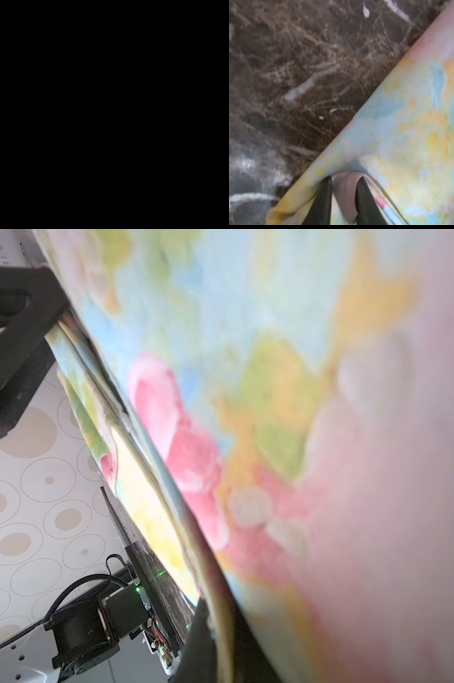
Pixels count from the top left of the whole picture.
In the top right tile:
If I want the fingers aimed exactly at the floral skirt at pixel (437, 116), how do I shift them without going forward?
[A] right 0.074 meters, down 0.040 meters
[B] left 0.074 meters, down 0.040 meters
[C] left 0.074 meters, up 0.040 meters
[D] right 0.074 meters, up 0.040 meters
[D] right 0.074 meters, up 0.040 meters
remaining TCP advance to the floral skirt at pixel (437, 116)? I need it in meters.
0.024 meters.
